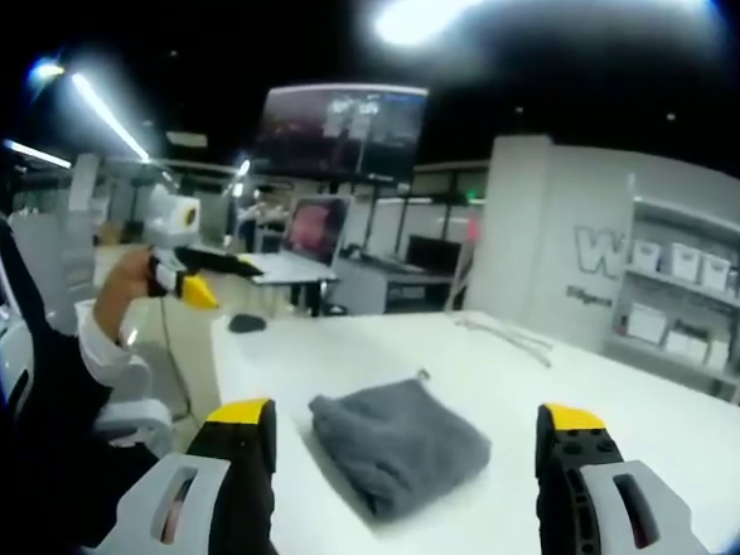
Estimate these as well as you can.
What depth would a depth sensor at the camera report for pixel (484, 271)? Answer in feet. Estimated at 10.2 feet.
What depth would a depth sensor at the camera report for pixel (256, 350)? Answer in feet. Estimated at 1.7 feet.
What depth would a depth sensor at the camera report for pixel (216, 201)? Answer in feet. Estimated at 14.6 feet.
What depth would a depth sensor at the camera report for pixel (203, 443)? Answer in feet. Estimated at 0.2 feet.
